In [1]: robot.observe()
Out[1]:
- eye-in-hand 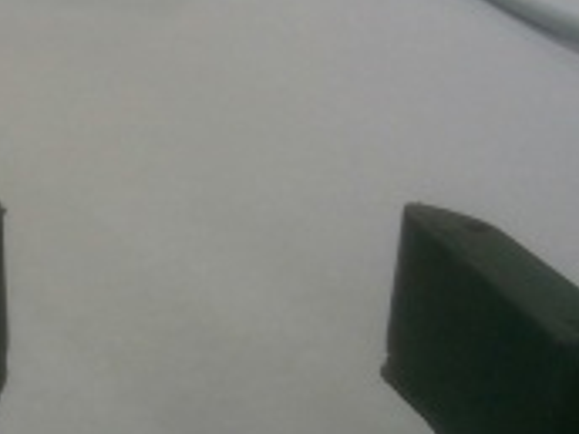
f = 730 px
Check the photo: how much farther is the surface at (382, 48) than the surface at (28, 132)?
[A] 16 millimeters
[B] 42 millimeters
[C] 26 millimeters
B
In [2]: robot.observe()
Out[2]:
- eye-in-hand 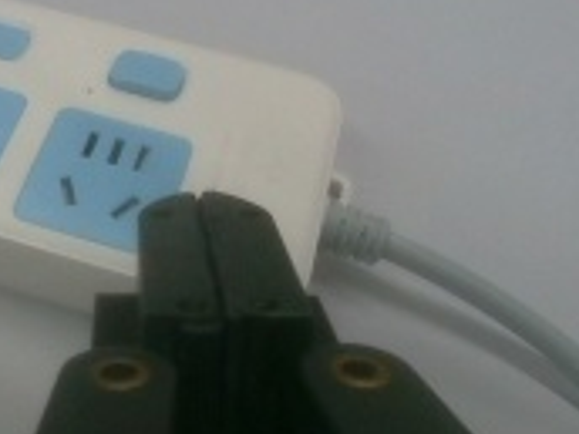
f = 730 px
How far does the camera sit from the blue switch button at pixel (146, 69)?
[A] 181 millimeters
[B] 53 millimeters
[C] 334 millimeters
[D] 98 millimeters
A
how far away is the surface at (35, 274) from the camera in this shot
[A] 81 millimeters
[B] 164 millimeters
B
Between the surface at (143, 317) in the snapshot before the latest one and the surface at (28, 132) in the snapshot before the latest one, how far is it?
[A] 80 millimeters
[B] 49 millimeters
A
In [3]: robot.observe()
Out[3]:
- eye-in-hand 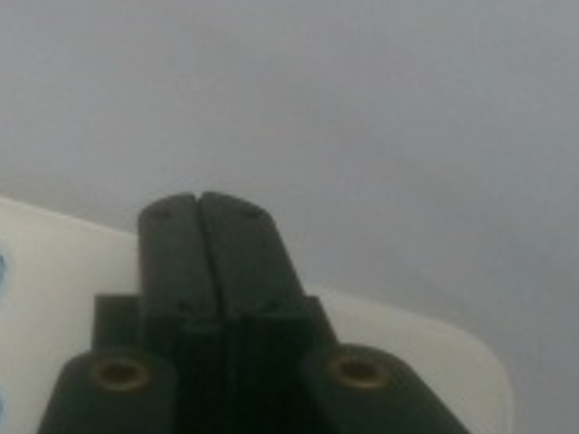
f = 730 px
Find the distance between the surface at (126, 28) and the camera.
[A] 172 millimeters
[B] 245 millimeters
A
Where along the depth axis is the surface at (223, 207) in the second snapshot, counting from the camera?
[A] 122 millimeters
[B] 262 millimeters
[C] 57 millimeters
A
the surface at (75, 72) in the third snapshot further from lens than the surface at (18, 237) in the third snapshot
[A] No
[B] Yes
B
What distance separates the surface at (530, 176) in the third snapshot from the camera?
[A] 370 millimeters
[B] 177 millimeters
B
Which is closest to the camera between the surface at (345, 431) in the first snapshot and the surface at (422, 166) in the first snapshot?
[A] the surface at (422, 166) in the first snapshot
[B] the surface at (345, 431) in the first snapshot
B
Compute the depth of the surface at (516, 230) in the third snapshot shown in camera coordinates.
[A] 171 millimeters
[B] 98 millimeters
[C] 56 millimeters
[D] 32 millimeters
A
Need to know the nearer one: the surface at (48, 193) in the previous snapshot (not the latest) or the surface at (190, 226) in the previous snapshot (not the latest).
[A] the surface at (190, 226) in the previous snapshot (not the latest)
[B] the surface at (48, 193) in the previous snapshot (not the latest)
A
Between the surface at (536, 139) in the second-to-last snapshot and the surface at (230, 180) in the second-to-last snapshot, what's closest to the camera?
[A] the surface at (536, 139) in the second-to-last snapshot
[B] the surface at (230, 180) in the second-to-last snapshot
B
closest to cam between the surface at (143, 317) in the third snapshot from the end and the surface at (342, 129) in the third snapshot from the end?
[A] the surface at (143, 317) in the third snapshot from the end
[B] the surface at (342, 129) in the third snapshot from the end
A
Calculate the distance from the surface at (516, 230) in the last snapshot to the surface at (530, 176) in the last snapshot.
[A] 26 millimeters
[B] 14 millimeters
B
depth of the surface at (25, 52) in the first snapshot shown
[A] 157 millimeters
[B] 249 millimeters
B
